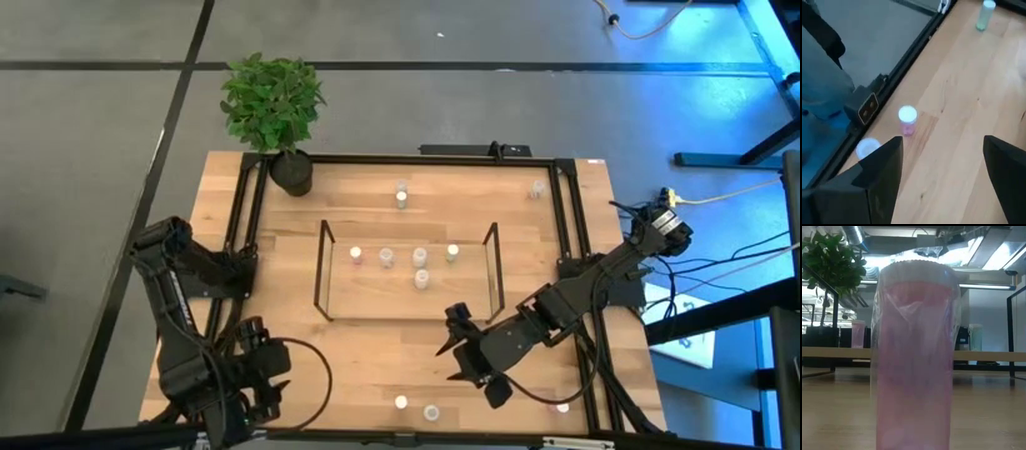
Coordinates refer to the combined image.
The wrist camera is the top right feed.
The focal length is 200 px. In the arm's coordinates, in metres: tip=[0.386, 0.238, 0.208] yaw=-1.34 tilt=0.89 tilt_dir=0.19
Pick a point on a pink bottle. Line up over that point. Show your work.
Pink bottle: at (907, 119)
Spot straight below the gripper: (926, 199)
Error right in the image ~ -0.031 m
Error up in the image ~ 0.095 m
Image right, in the arm's axes = (cos(yaw), sin(yaw)) = (cos(-1.34), sin(-1.34)) = (0.229, -0.973)
Image up, in the arm's axes = (-sin(yaw), cos(yaw)) = (0.973, 0.229)
Move = error right * image right + error up * image up = -0.031 * (0.229, -0.973) + 0.095 * (0.973, 0.229) = (0.085, 0.052) m
Goal = tip + move = (0.386, 0.238) + (0.085, 0.052) = (0.471, 0.290) m
Distance to move = sqrt(0.085**2 + 0.052**2) = 0.100 m
Already lined up (within 0.02 m)? 0.100 >= 0.02, so no
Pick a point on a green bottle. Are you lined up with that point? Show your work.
Green bottle: at (985, 14)
Spot straight below the gripper: (926, 199)
Error right in the image ~ 0.120 m
Error up in the image ~ 0.364 m
Image right, in the arm's axes = (cos(yaw), sin(yaw)) = (cos(-1.34), sin(-1.34)) = (0.229, -0.973)
Image up, in the arm's axes = (-sin(yaw), cos(yaw)) = (0.973, 0.229)
Move = error right * image right + error up * image up = 0.120 * (0.229, -0.973) + 0.364 * (0.973, 0.229) = (0.382, -0.033) m
Goal = tip + move = (0.386, 0.238) + (0.382, -0.033) = (0.768, 0.205) m
Distance to move = sqrt(0.382**2 + (-0.033)**2) = 0.383 m
Lined up (within 0.02 m)? 0.383 >= 0.02, so no
